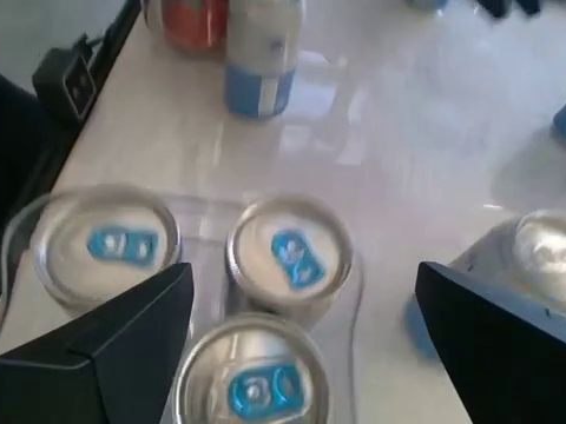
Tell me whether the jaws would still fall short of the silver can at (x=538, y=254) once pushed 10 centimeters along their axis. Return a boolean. False
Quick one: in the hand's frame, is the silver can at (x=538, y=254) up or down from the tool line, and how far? Down 2.9 centimeters
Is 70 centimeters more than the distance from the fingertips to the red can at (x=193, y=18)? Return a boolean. True
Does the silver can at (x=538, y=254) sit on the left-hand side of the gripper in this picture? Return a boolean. False
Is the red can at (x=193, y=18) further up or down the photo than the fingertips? Up
